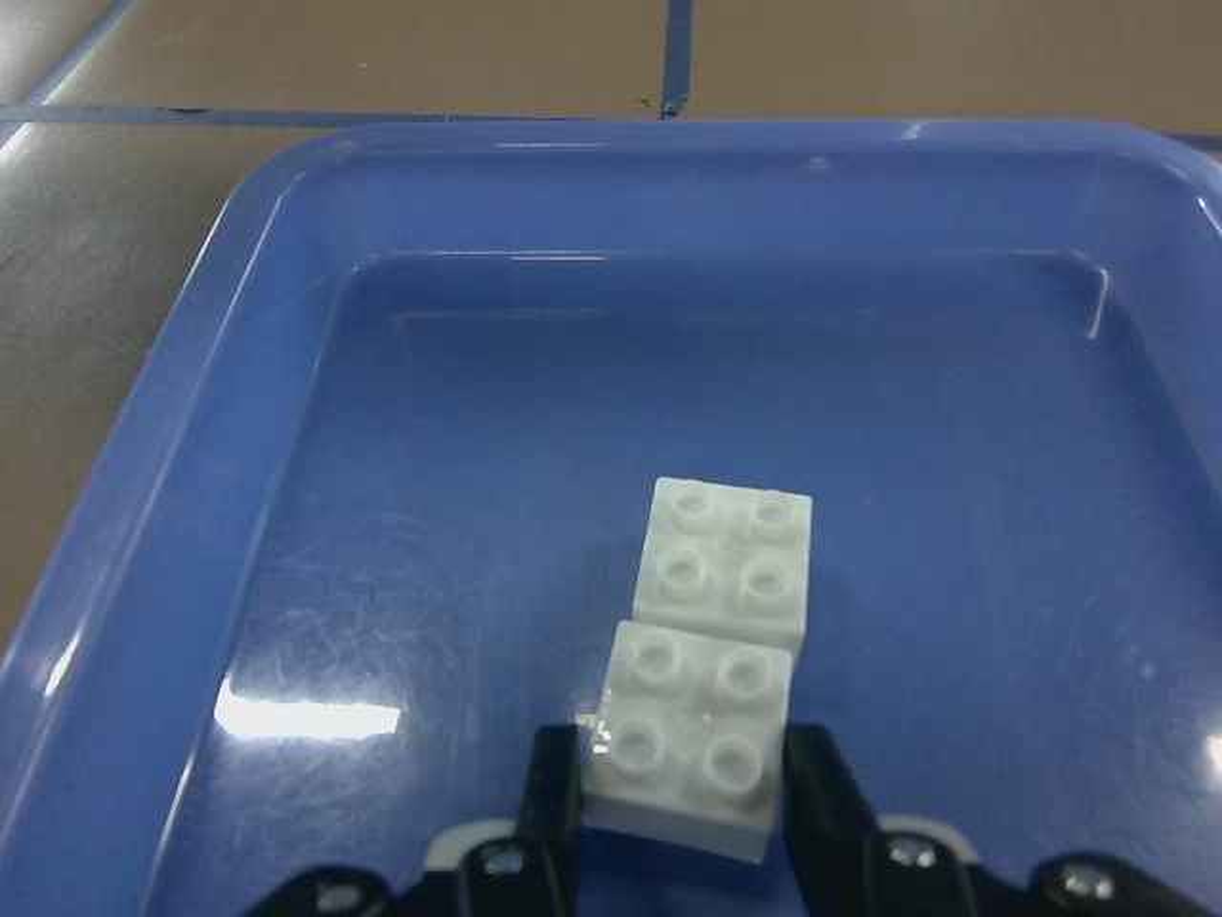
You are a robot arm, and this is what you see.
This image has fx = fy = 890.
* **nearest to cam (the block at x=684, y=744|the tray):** block
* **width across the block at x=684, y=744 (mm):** 31
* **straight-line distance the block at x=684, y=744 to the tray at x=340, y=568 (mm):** 90
